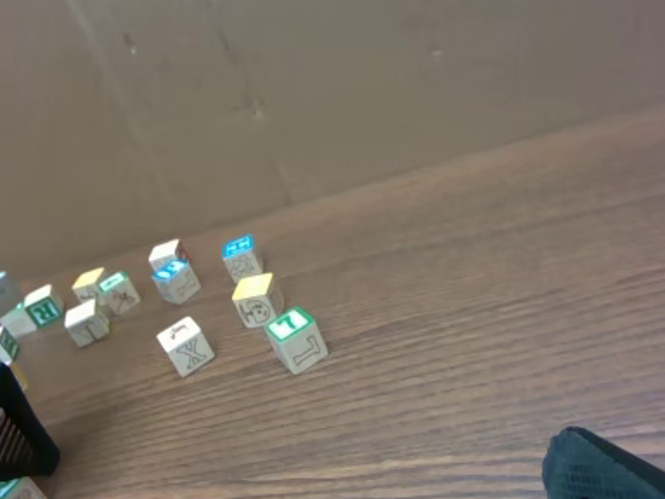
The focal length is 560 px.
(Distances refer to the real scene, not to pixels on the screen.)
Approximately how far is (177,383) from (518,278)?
0.26 m

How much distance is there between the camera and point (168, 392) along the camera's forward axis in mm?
421

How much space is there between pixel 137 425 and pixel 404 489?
0.21 metres

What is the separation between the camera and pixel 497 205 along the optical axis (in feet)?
1.63

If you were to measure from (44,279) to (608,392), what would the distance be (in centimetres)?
67.6

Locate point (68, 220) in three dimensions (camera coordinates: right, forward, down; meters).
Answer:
(-0.342, 0.697, -0.037)

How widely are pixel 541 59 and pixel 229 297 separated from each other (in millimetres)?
371

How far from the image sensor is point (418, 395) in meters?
0.34

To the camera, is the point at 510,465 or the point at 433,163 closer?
the point at 510,465

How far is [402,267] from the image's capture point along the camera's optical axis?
0.46 m

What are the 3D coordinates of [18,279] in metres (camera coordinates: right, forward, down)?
(-0.447, 0.757, 0.043)

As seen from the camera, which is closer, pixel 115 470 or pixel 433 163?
pixel 115 470

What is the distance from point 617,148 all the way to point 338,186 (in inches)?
10.71

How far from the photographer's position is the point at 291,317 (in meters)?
0.39

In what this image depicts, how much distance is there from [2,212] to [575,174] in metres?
0.67

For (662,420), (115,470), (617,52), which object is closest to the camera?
(662,420)

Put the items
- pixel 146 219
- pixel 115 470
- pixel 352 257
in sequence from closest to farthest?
1. pixel 115 470
2. pixel 352 257
3. pixel 146 219

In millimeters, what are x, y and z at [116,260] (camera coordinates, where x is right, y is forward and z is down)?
(-275, 693, 14)

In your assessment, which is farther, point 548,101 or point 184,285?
point 548,101

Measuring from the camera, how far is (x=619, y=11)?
527 mm

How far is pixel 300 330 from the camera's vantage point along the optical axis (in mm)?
383

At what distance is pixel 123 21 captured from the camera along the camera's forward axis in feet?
1.85

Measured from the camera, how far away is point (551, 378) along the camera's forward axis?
32.3 centimetres
